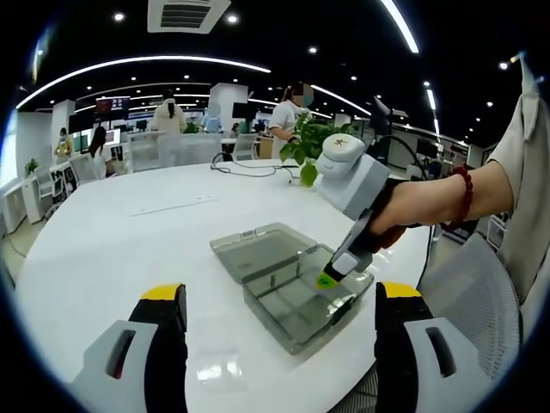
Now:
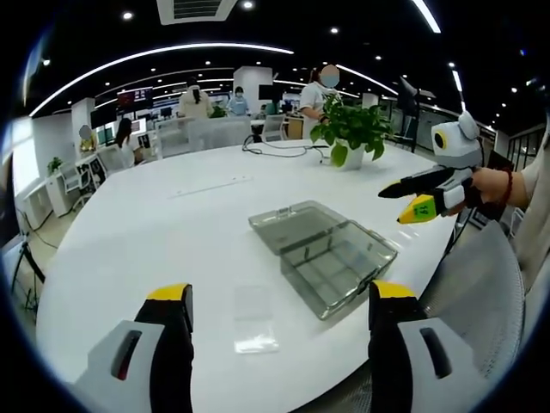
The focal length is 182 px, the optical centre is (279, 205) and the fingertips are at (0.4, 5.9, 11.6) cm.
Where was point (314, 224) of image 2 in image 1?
[282, 248]
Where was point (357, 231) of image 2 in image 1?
[328, 255]
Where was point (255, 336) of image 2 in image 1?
[221, 371]
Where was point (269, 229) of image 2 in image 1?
[232, 254]
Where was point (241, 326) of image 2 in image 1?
[205, 360]
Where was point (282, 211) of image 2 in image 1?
[246, 234]
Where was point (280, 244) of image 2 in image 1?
[244, 272]
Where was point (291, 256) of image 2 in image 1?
[255, 286]
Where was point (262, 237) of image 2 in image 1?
[224, 263]
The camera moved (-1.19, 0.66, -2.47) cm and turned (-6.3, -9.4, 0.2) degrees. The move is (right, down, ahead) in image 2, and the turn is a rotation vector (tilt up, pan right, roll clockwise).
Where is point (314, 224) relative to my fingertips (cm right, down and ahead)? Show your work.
Match in image 1: (282, 248)
Lens distortion: small
Corrected for the turn = (282, 248) rotated by (6.3, 9.4, -0.2) degrees = (312, 228)
Shift in y = 228 - 224 = 4 px, too small to triangulate
Depth by eye ≈ 34.4 cm
Right of the camera ≈ 6.9 cm
Down from the camera ≈ 3.6 cm
Offset = (right, down, depth) - fingertips = (6.9, 3.6, 34.4) - (0.4, 5.9, 11.6) = (6.5, -2.3, 22.8) cm
Would the fingertips close on that exact spot? no
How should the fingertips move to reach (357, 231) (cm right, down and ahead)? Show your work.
Match in image 1: (328, 255)
Lens distortion: small
Corrected for the turn = (328, 255) rotated by (6.3, 9.4, -0.2) degrees = (360, 236)
Shift in y = 236 - 231 = 5 px, too small to triangulate
Depth by eye ≈ 31.2 cm
Right of the camera ≈ 14.6 cm
Down from the camera ≈ 4.7 cm
Offset = (right, down, depth) - fingertips = (14.6, 4.7, 31.2) - (0.4, 5.9, 11.6) = (14.2, -1.2, 19.6) cm
Would the fingertips close on that exact spot? no
